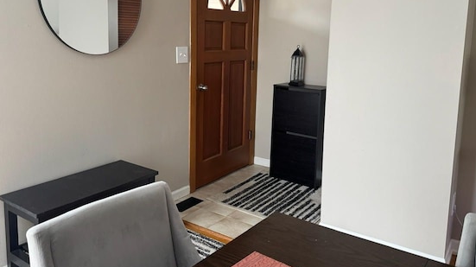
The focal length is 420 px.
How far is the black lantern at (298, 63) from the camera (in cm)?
380.7
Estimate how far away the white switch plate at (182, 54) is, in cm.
323.8
